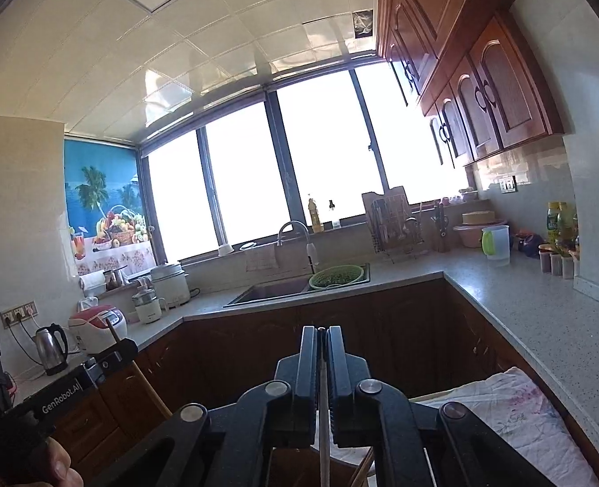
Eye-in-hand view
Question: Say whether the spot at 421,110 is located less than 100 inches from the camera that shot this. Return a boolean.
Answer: True

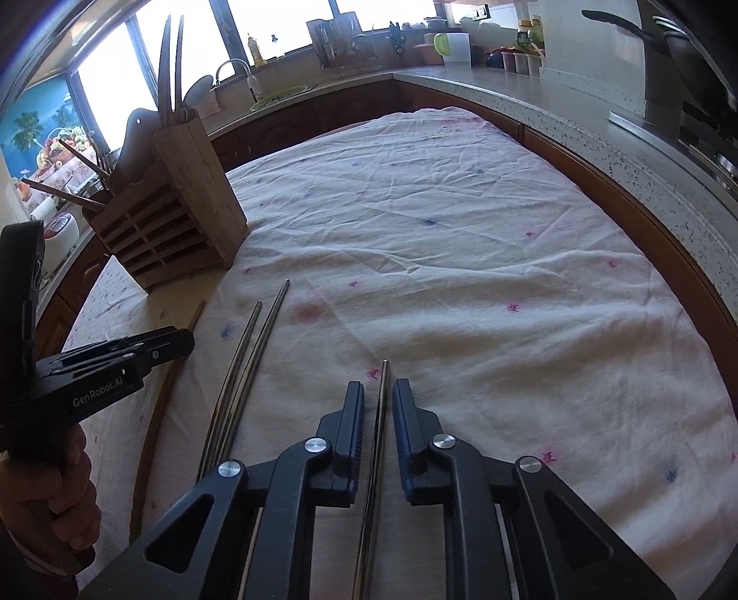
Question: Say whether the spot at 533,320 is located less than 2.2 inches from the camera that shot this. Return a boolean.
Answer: False

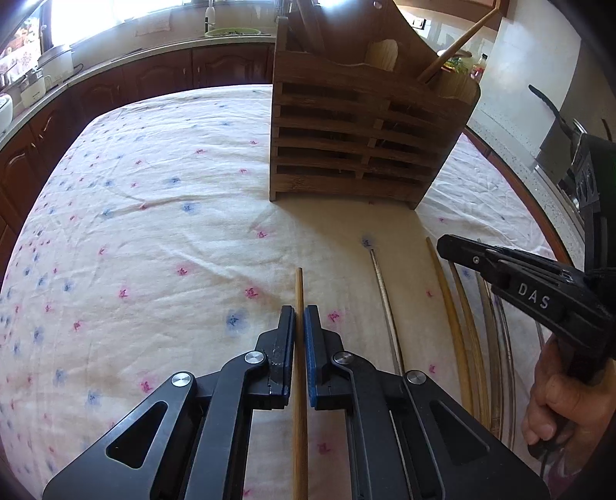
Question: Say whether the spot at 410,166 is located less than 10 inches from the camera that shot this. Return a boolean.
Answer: True

